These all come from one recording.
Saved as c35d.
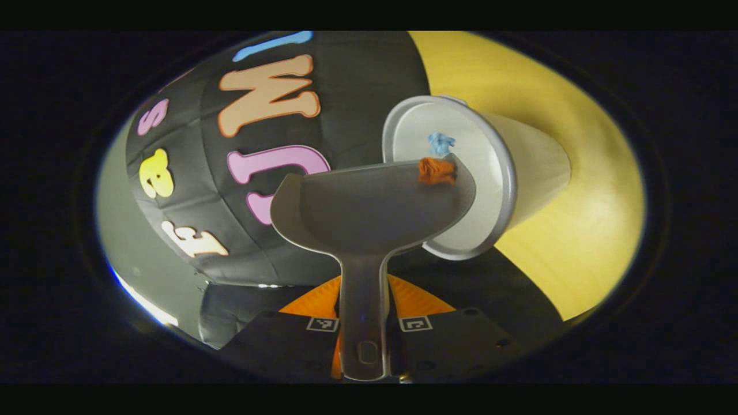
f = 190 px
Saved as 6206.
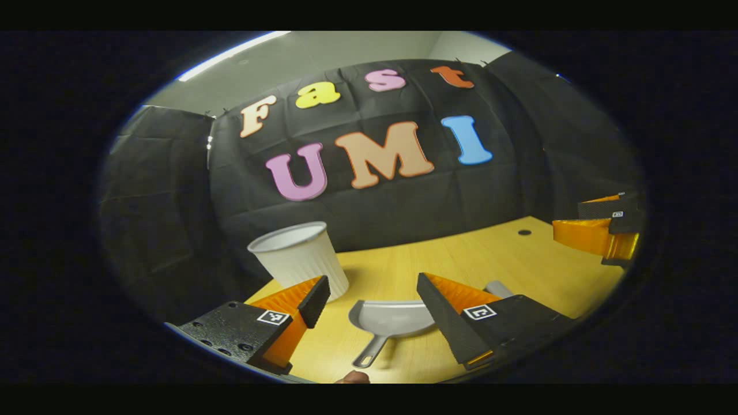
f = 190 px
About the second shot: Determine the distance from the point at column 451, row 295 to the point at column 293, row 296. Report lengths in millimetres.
105
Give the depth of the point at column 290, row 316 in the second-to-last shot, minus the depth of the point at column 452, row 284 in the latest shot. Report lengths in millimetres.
-45
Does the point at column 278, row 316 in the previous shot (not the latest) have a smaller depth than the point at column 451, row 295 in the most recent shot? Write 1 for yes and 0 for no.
1
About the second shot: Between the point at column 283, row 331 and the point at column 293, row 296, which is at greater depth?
point at column 293, row 296
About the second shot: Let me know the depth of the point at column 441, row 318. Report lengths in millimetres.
83
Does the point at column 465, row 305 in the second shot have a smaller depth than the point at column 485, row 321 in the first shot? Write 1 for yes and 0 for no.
0
